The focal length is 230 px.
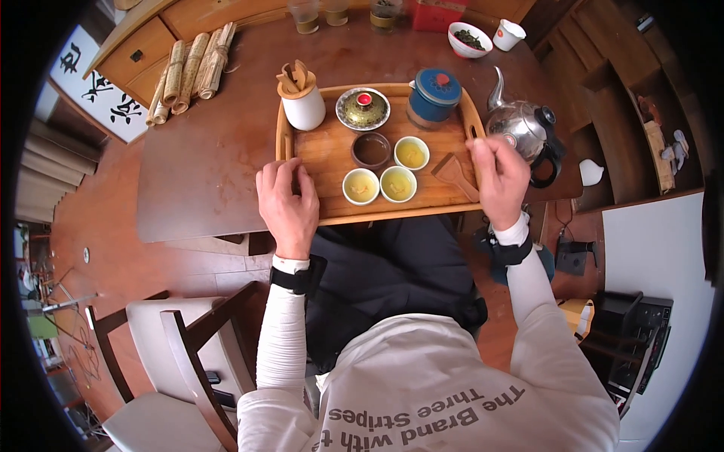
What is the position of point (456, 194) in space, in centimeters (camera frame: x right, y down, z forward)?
(15.8, -6.0, 38.6)

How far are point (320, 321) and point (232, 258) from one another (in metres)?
0.81

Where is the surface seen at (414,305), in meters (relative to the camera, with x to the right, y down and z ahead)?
(0.096, 0.156, 0.444)

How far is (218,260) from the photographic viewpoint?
965 mm

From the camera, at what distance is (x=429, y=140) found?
1.297 ft

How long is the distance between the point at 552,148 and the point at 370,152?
31.6cm

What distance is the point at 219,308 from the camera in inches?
24.22

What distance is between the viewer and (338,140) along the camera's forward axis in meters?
0.39

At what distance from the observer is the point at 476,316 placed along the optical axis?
1.618 ft

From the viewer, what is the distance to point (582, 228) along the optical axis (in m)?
1.21

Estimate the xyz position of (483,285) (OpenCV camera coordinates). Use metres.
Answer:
(0.541, 0.265, 0.964)

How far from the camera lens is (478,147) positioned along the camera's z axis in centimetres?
23.7

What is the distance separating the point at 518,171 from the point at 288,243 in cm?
30.7

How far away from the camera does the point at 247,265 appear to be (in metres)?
1.00

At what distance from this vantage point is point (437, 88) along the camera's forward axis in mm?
286
